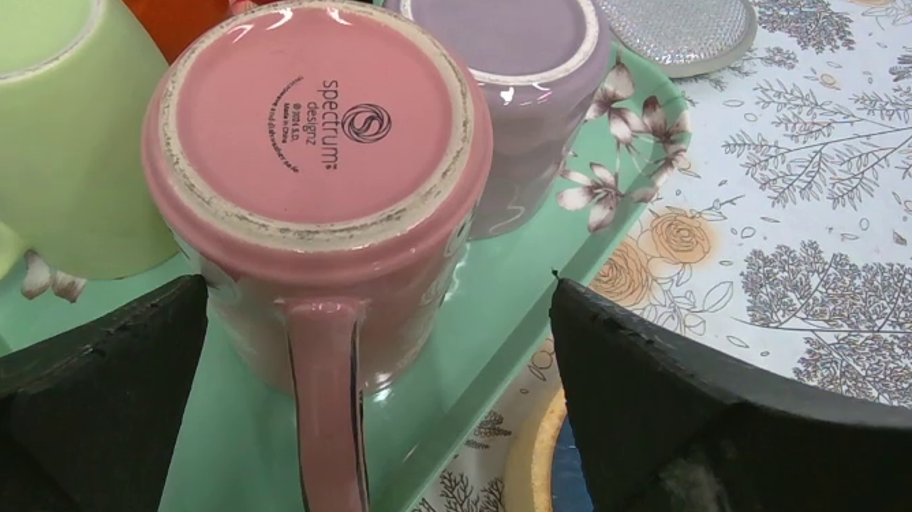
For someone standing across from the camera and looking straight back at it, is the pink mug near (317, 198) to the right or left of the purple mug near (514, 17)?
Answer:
right
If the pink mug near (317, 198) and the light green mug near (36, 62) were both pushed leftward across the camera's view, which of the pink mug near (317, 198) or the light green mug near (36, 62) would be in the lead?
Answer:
the light green mug
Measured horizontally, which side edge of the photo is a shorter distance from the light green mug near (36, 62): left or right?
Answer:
left
